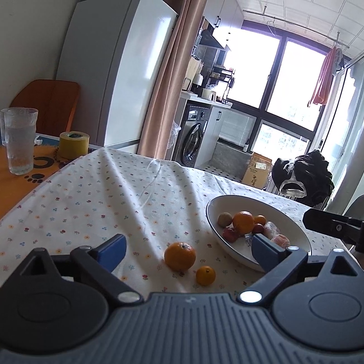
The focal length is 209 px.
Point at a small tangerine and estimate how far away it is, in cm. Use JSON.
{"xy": [205, 275], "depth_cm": 23.8}
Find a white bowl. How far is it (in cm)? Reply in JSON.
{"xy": [283, 223], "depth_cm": 39.4}
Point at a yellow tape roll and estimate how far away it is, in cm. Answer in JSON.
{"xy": [74, 145], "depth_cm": 43.5}
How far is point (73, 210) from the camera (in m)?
0.288
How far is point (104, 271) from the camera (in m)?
0.073
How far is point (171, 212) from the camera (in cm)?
37.1
